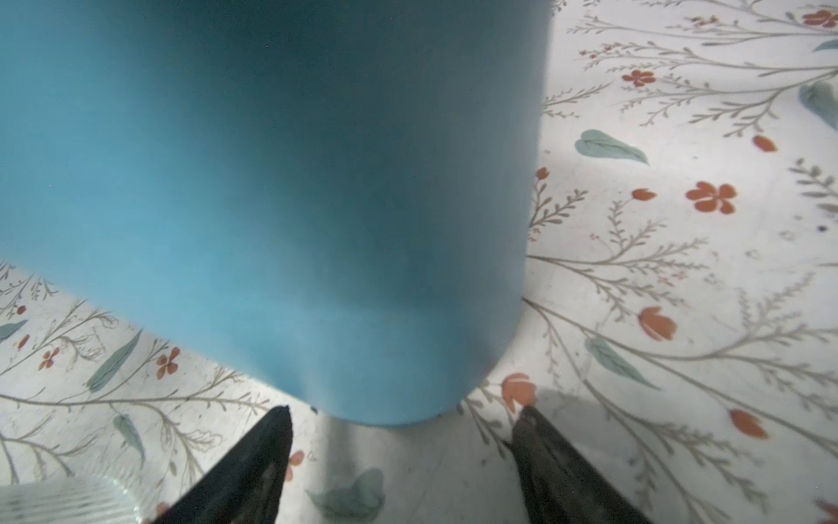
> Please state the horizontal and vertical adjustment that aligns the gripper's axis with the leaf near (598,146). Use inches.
3.9 inches right, 2.6 inches up
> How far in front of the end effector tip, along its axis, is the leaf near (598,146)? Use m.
0.090 meters
